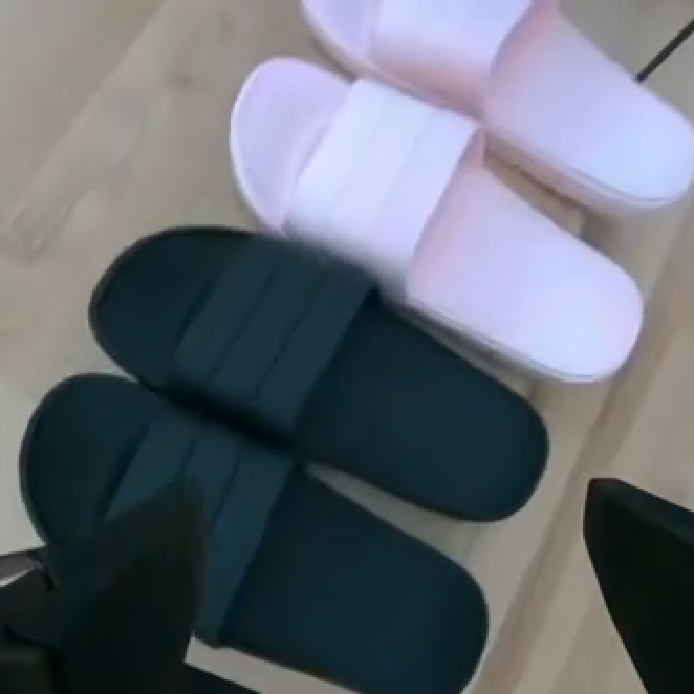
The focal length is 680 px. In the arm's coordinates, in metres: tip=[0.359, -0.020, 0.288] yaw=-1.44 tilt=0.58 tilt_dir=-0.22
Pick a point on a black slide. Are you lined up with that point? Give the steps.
Black slide: pixel (252, 328)
Spot straight below the gripper: (259, 511)
Error right in the picture ≈ -0.004 m
Error up in the picture ≈ 0.086 m
Picture right, in the arm's axes = (cos(yaw), sin(yaw)) = (cos(-1.44), sin(-1.44)) = (0.130, -0.991)
Picture up, in the arm's axes = (-sin(yaw), cos(yaw)) = (0.991, 0.130)
Move = error right * picture right + error up * picture up = -0.004 * (0.130, -0.991) + 0.086 * (0.991, 0.130) = (0.085, 0.015) m
New position = tip + move = (0.359, -0.020) + (0.085, 0.015) = (0.444, -0.005) m
Length of the move = sqrt(0.085^2 + 0.015^2) = 0.086 m
Lined up (within 0.02 m)? 0.086 >= 0.02, so no
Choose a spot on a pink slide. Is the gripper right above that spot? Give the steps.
Pink slide: pixel (363, 179)
Spot straight below the gripper: (259, 511)
Error right in the picture ≈ 0.049 m
Error up in the picture ≈ 0.163 m
Picture right, in the arm's axes = (cos(yaw), sin(yaw)) = (cos(-1.44), sin(-1.44)) = (0.130, -0.991)
Picture up, in the arm's axes = (-sin(yaw), cos(yaw)) = (0.991, 0.130)
Move = error right * picture right + error up * picture up = 0.049 * (0.130, -0.991) + 0.163 * (0.991, 0.130) = (0.168, -0.027) m
New position = tip + move = (0.359, -0.020) + (0.168, -0.027) = (0.527, -0.047) m
Length of the move = sqrt(0.168^2 + (-0.027)^2) = 0.170 m
Lined up (within 0.02 m)? 0.170 >= 0.02, so no
